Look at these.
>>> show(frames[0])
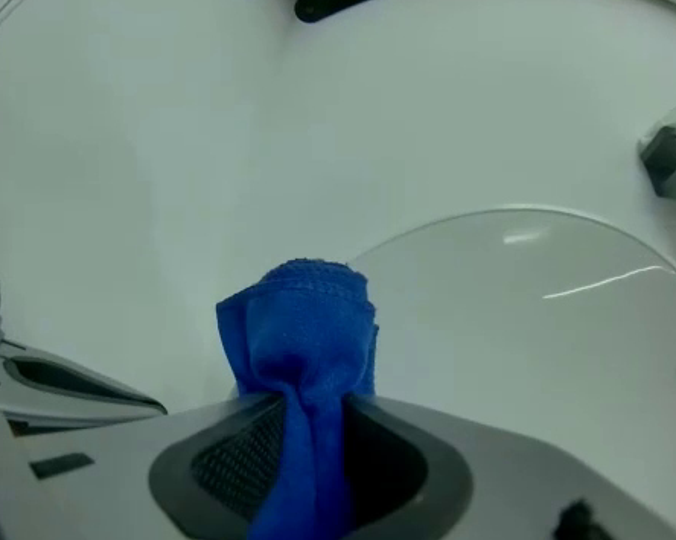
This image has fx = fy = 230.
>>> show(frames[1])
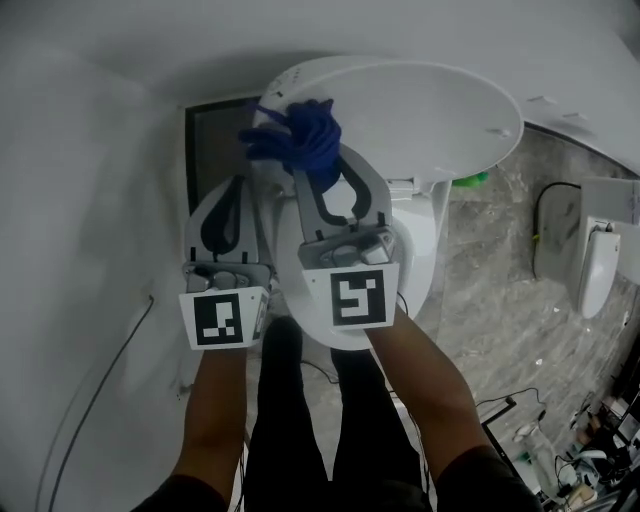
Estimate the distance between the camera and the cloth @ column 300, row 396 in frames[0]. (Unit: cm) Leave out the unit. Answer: 9.1
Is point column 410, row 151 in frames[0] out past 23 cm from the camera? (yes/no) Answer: Yes
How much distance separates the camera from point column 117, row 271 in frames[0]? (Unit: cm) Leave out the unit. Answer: 34.5
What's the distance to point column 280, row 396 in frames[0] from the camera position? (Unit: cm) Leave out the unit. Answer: 9.2
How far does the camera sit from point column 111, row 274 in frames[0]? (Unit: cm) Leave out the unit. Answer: 33.3
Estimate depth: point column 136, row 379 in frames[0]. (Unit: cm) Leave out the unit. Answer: 34.1
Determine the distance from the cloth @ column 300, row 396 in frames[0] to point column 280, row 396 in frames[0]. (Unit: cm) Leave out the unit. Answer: 0.9
